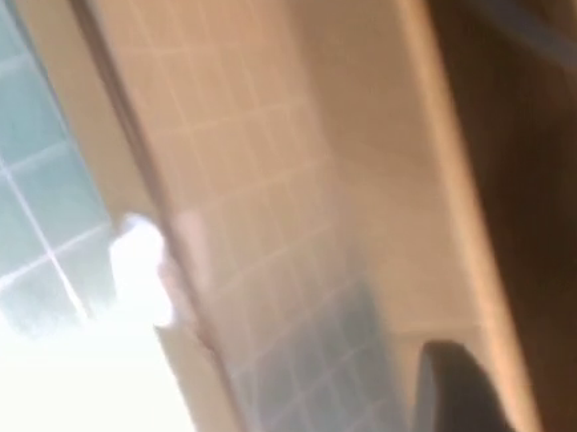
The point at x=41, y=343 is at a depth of 15.7 inches.
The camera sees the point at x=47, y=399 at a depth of 15.7 inches.
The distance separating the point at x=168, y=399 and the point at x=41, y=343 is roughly 3.2 inches.
